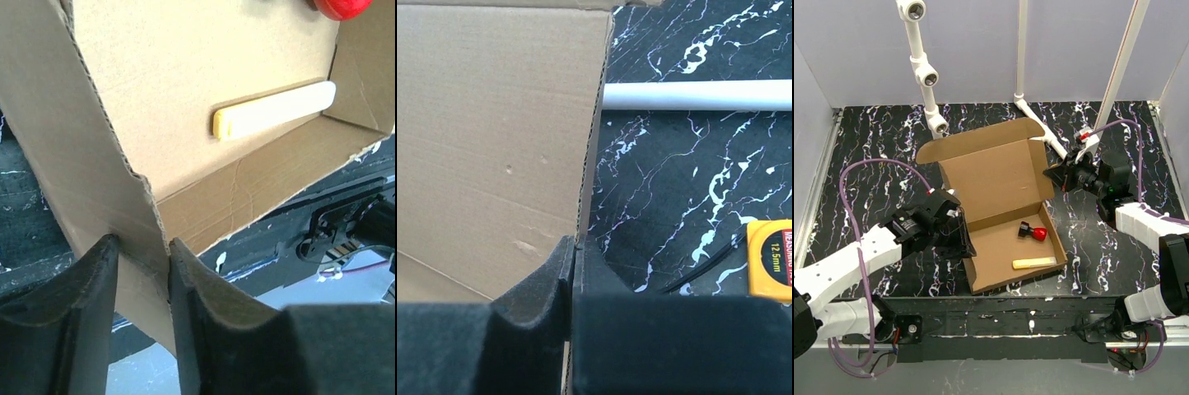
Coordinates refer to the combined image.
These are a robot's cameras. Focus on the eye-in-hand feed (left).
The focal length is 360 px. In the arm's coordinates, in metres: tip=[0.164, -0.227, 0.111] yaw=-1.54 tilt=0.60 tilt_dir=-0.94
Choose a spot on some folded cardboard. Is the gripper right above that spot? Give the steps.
Folded cardboard: pixel (51, 123)
Where the gripper would land: (141, 243)
Gap right in the image ≈ -0.025 m
Gap up in the image ≈ 0.050 m
Image right, in the arm's axes = (cos(yaw), sin(yaw)) = (cos(-1.54), sin(-1.54)) = (0.031, -1.000)
Image up, in the arm's axes = (-sin(yaw), cos(yaw)) = (1.000, 0.031)
Move = gap right × image right + gap up × image up = -0.025 × (0.031, -1.000) + 0.050 × (1.000, 0.031) = (0.049, 0.027) m
Goal = tip + move = (0.164, -0.227) + (0.049, 0.027) = (0.213, -0.200) m
Length of the move = √(0.049² + 0.027²) = 0.056 m
Lined up (within 0.02 m)? 0.056 ≥ 0.02, so no
